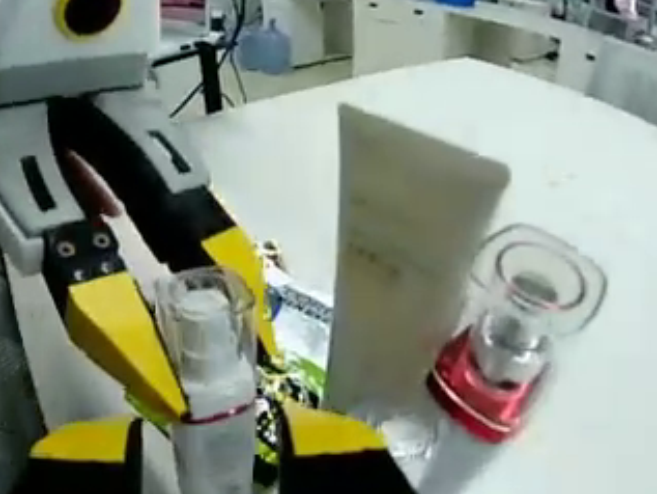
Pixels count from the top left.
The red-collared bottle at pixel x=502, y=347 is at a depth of 11.4 cm.
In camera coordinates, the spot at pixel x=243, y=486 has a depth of 14.4 cm.
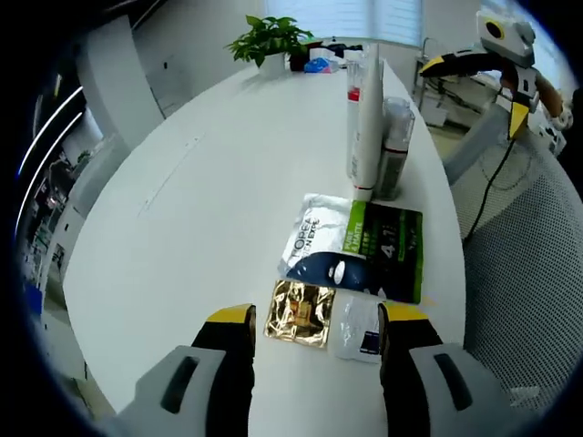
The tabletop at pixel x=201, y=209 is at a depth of 27.5 cm.
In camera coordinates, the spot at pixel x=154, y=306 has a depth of 18.8 cm.
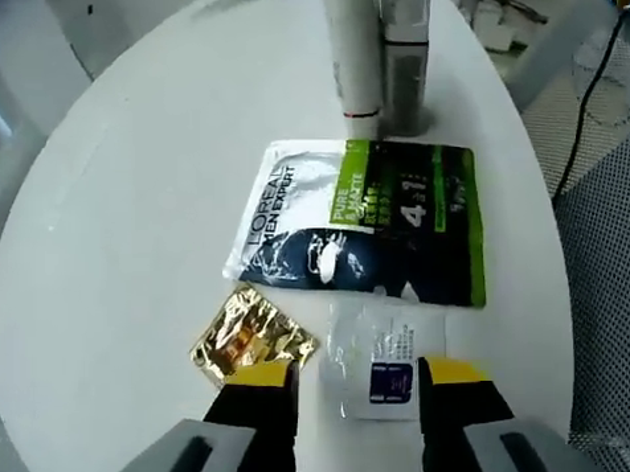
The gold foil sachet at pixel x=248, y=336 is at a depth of 15.5 cm.
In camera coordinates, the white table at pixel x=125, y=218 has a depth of 23.0 cm.
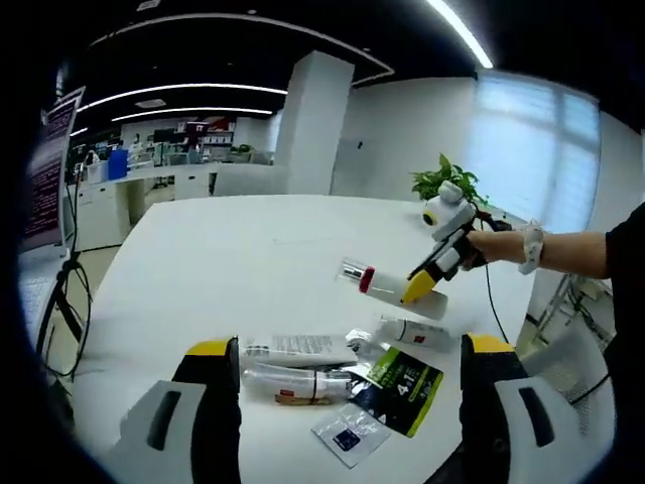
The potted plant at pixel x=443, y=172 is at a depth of 94.7 cm.
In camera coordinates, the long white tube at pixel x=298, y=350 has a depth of 23.8 cm.
